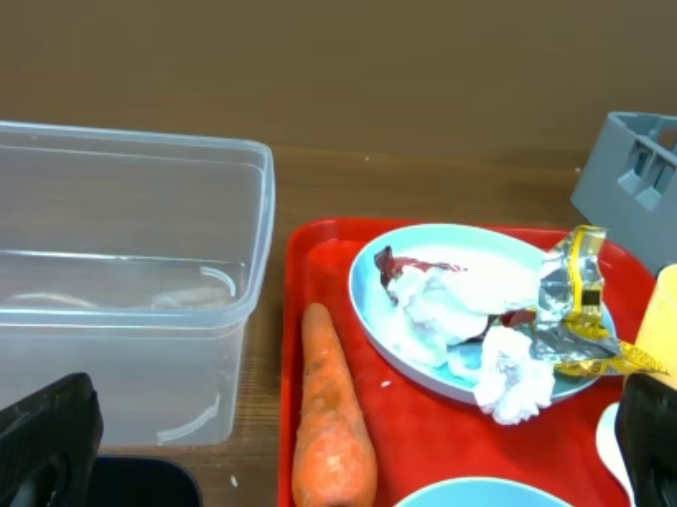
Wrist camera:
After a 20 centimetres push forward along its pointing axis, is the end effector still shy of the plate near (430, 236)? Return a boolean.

true

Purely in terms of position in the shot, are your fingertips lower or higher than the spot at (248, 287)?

lower

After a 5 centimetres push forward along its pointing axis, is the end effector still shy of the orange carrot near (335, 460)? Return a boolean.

true

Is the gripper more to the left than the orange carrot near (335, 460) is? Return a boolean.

false

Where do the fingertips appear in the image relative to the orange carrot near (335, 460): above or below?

above

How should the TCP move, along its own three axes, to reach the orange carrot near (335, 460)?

left 0.4 inches, down 4.9 inches, forward 3.5 inches

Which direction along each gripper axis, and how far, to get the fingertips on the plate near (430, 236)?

right 2.2 inches, down 5.5 inches, forward 12.5 inches

